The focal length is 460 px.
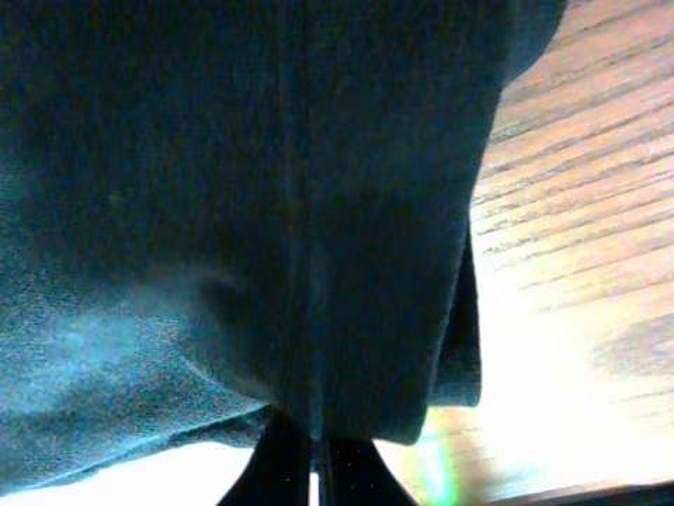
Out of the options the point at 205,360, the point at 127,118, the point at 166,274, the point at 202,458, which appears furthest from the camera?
the point at 202,458

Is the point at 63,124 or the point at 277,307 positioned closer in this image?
the point at 63,124

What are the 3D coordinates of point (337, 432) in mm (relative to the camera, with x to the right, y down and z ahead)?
(0, 29, 75)

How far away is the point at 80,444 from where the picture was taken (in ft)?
0.424

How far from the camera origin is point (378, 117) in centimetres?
6.4

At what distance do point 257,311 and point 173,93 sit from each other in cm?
4.6

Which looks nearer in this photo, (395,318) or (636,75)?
(636,75)

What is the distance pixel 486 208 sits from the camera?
0.080 m

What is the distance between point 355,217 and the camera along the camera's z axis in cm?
7.6

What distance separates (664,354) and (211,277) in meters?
0.128

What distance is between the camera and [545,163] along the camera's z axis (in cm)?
7.5

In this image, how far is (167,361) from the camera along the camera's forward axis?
106mm

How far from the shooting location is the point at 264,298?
3.52 inches

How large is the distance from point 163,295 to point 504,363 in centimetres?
9.0

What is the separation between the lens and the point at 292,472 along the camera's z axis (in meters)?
0.064

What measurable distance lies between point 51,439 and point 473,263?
12.6 centimetres

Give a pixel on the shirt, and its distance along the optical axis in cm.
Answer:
[148, 211], 7.5 cm

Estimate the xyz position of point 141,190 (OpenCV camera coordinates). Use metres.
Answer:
(-0.032, -0.010, 0.072)
